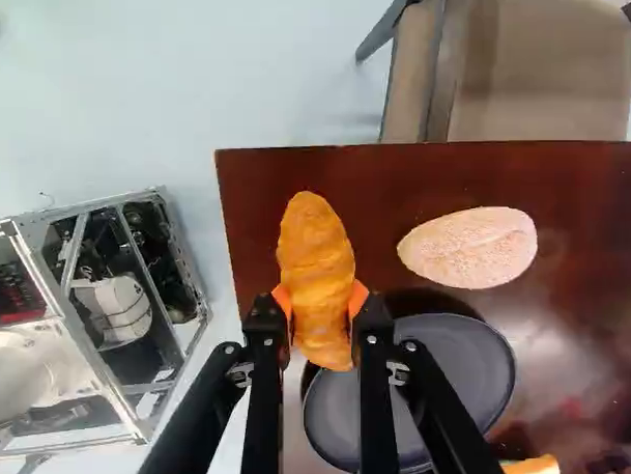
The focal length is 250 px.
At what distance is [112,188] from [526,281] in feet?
3.915

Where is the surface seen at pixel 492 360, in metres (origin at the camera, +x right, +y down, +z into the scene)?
(0.205, 0.143, 0.274)

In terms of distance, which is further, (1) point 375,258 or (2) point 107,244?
(2) point 107,244

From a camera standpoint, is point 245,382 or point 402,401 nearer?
point 245,382

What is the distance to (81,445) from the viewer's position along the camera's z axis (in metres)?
0.544

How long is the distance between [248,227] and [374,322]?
0.447 ft

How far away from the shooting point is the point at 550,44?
42.7 centimetres

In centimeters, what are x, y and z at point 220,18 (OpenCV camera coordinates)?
(-30.1, -69.1, 80.0)

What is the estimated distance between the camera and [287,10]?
0.803 metres

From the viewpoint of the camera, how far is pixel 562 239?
247 millimetres

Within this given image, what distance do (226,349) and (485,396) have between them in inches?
13.43

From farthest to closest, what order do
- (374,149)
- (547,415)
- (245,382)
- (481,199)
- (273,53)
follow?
(273,53) → (547,415) → (481,199) → (374,149) → (245,382)

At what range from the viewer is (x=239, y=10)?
797mm

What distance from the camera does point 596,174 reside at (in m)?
0.230

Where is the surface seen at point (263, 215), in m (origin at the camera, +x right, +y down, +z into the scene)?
(-0.045, -0.019, 0.216)

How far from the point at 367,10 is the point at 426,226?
0.944 metres

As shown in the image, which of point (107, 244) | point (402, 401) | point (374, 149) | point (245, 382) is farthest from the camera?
point (107, 244)

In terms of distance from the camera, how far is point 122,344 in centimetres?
61.4

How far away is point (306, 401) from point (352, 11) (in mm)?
1066

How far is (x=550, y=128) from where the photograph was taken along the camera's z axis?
18.78 inches

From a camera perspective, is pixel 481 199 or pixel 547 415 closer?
pixel 481 199

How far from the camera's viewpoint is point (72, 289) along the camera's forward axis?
567 mm

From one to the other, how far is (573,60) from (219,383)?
0.720m
